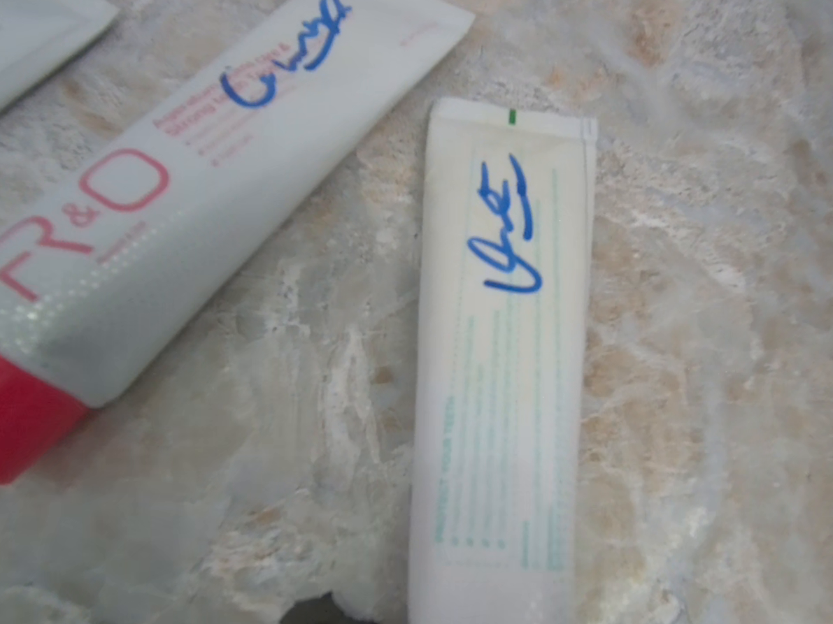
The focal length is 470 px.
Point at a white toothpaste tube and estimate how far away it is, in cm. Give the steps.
Pixel: (497, 392)
Edge pixels: (415, 445), (576, 452)
Apparent size = √((576 - 415)² + (452 - 445)²) = 161 px
Physical size ≈ 3.3 cm
Depth = focal length × physical size / apparent size = 470 × 3.3 / 161 = 9.6 cm
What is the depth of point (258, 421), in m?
0.11
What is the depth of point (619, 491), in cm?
11.1
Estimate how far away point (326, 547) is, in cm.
10.2
